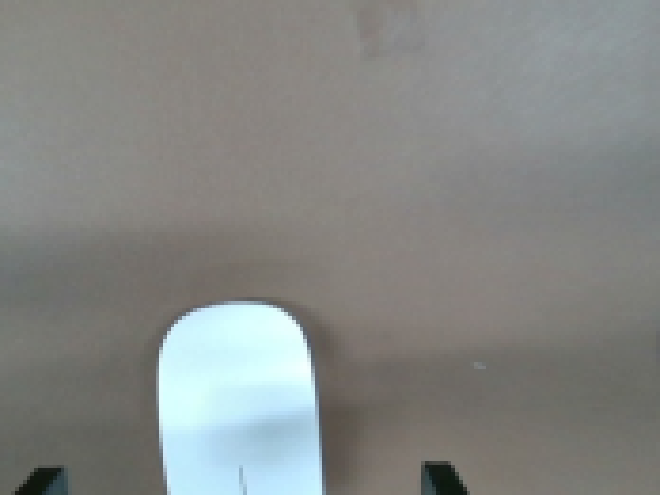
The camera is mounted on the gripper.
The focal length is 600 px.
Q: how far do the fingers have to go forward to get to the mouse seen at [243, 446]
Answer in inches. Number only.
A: 2.6
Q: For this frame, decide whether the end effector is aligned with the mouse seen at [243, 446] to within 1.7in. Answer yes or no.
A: yes
